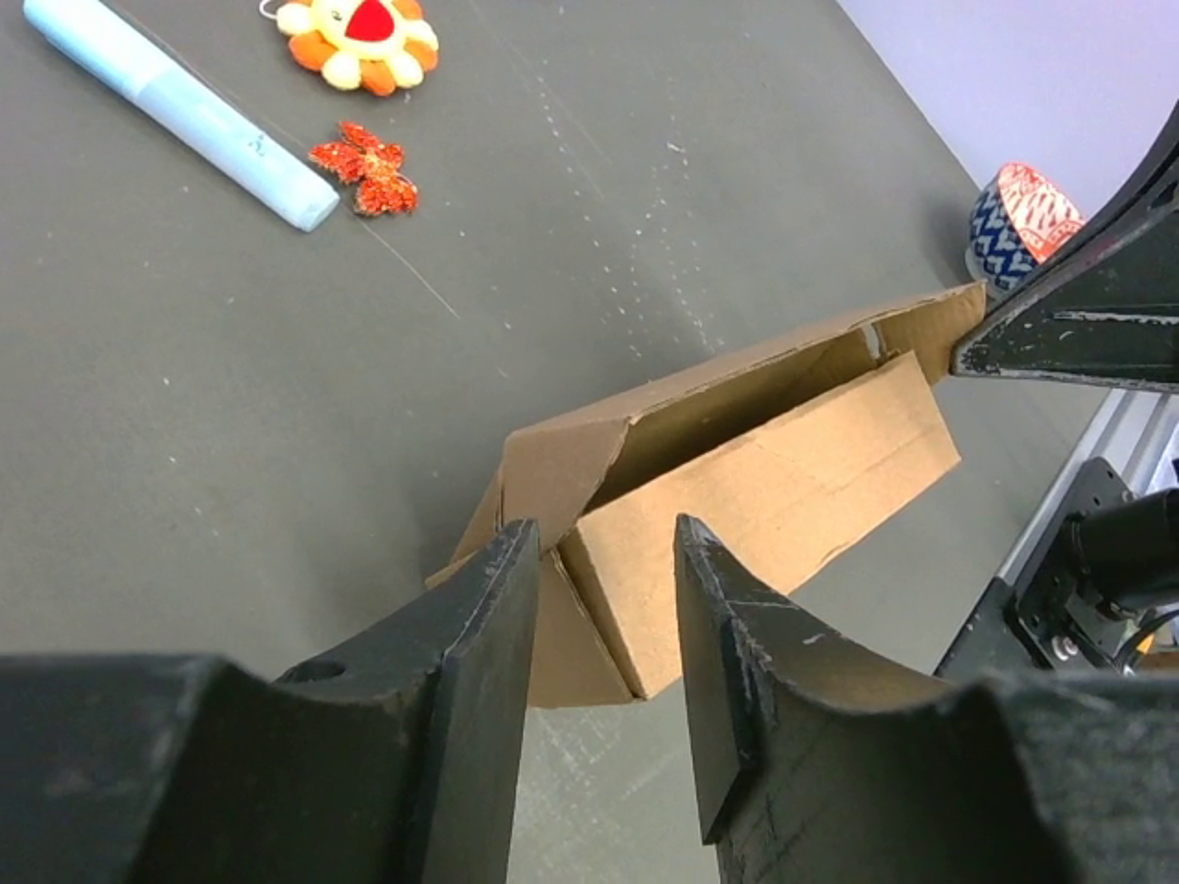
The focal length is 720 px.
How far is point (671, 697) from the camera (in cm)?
28.2
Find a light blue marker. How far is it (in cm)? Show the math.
Pixel: (231, 139)
Edge pixels: (164, 124), (196, 81)
Span in pixels = sqrt((196 - 164)^2 + (124 - 81)^2) = 54 px
Actual span ≈ 2.0 cm
Depth = focal length * actual span / span in pixels = 720 * 2.0 / 54 = 26.7 cm
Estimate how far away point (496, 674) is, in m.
0.091
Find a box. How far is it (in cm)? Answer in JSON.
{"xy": [800, 437], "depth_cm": 23.0}
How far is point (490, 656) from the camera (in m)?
0.088
